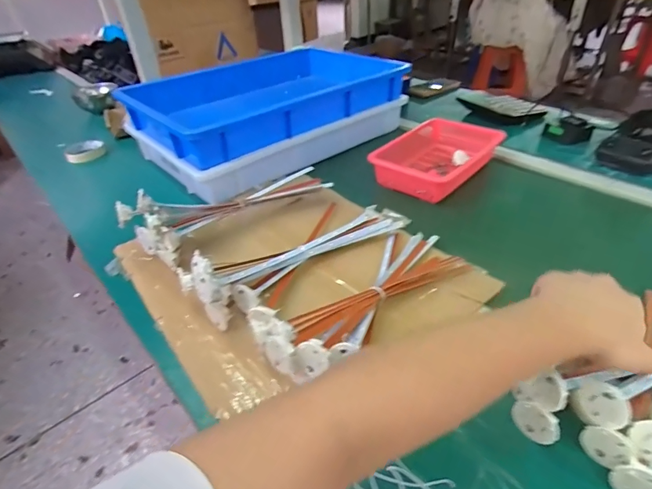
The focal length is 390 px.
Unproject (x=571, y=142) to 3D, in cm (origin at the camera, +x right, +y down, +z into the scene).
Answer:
(54.3, -22.7, 87.0)

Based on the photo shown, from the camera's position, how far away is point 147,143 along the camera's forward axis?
2.750ft

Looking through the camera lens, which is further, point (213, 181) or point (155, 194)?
point (155, 194)

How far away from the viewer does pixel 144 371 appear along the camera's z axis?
143.0 cm

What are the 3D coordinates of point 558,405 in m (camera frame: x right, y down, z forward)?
(0.200, 0.139, 0.337)

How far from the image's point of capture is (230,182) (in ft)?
2.457

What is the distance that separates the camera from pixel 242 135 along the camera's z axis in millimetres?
686

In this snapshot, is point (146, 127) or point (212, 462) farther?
point (146, 127)

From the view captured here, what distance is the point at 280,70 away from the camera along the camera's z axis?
1.133 m

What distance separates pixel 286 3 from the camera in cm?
112.3

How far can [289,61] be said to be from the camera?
1123 mm

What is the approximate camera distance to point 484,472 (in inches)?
13.54

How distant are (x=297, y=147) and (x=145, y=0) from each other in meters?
0.632

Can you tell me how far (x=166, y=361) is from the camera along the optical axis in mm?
491

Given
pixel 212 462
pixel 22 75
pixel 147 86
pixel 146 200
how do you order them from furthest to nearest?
1. pixel 22 75
2. pixel 147 86
3. pixel 146 200
4. pixel 212 462

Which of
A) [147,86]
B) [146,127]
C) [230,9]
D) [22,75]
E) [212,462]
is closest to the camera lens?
[212,462]

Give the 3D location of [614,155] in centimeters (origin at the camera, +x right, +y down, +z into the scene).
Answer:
(55.0, -17.0, 75.0)

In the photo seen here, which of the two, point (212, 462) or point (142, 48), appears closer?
point (212, 462)

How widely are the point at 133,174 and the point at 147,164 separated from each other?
0.163ft

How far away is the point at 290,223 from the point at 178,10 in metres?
0.846

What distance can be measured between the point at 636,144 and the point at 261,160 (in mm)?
702

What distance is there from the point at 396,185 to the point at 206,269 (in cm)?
40.2

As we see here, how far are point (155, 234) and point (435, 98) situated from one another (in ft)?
3.024
